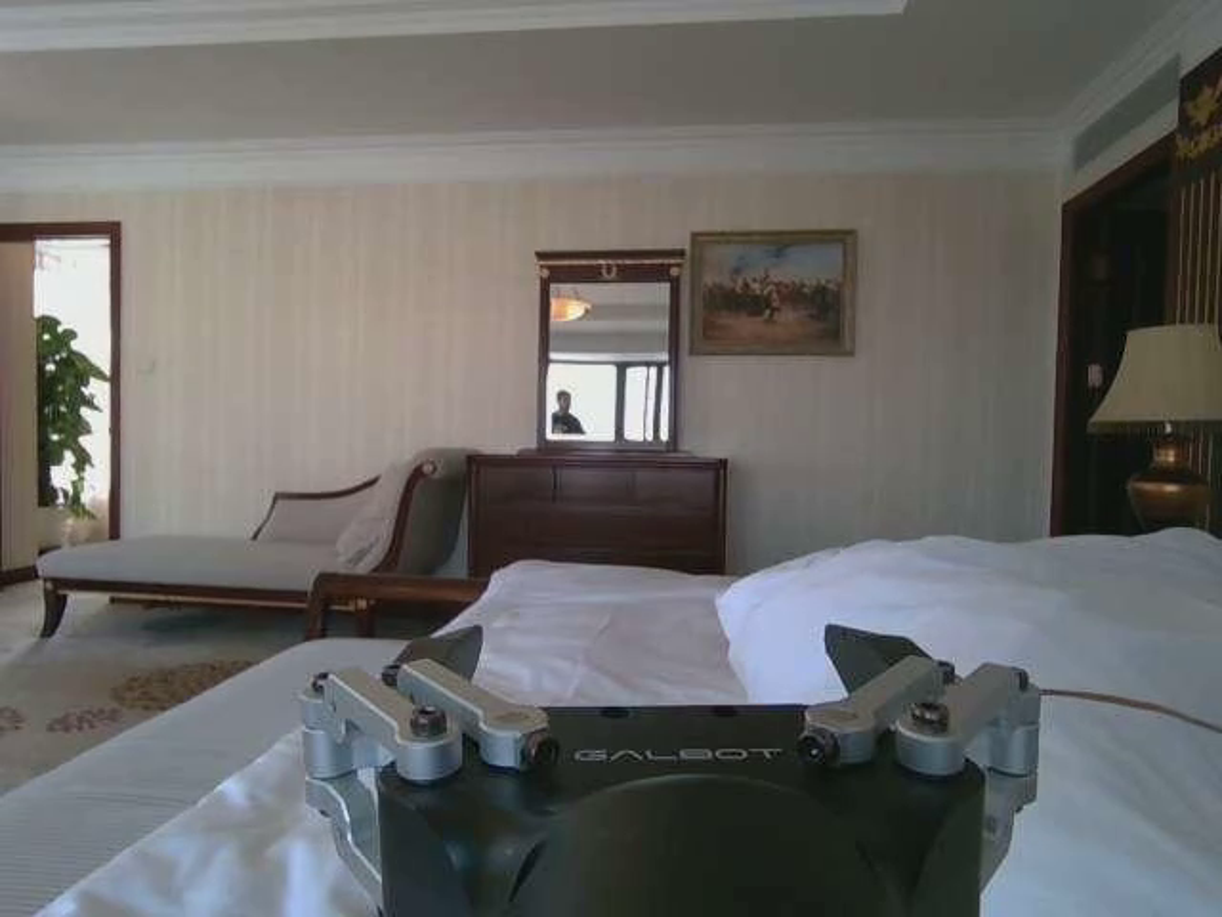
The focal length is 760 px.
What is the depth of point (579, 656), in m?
1.075
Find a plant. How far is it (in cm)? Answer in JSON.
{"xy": [65, 371], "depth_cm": 467.6}
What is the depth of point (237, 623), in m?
3.722
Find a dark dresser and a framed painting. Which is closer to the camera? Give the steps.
Dark dresser: at (583, 507), depth ≈ 335.4 cm
Framed painting: at (770, 291), depth ≈ 370.5 cm
Comparison: 335.4 < 370.5
Closer to the camera: dark dresser
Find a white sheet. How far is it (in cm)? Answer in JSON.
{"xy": [575, 635], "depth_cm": 119.0}
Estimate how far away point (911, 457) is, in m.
3.655
